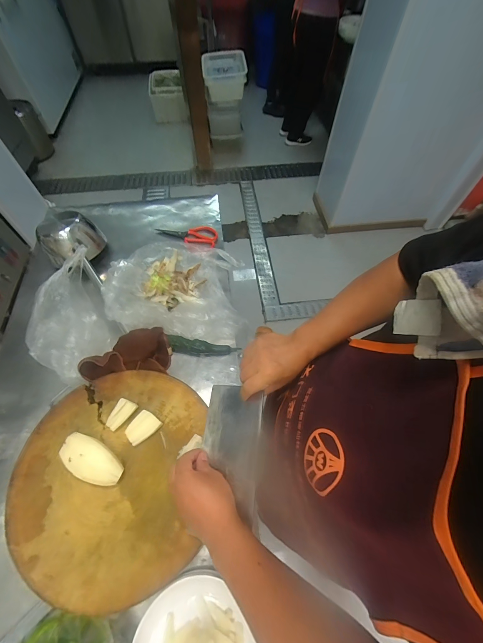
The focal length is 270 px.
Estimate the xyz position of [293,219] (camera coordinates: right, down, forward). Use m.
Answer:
(0.389, -0.773, 2.048)

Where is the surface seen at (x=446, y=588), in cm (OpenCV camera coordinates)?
(13.2, 17.3, 17.5)

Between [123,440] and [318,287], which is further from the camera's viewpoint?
[318,287]

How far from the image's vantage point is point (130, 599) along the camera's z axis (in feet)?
1.307

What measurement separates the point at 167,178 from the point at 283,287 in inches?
54.23

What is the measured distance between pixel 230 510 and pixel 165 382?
271mm

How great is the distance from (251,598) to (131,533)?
0.244 metres

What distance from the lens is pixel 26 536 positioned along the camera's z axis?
435 mm

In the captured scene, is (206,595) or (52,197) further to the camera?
(52,197)

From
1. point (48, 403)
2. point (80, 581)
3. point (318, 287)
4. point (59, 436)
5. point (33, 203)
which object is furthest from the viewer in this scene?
point (318, 287)

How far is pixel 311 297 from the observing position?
2.595m

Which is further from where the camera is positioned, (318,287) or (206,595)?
(318,287)

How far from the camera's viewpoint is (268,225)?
203.1 centimetres

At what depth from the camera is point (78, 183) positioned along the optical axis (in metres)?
2.228

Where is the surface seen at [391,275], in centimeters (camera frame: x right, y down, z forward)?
(22.5, -7.0, 40.8)

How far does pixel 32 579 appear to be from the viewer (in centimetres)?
41.2

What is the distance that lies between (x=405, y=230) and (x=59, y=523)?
2.414 meters

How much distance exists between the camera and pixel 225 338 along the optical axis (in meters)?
0.700

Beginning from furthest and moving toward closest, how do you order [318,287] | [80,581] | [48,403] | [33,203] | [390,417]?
[318,287] > [33,203] > [48,403] > [80,581] > [390,417]

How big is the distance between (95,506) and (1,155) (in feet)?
7.418

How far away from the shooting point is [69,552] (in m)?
0.427

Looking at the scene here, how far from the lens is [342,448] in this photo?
292 millimetres

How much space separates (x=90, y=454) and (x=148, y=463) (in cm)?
9.8
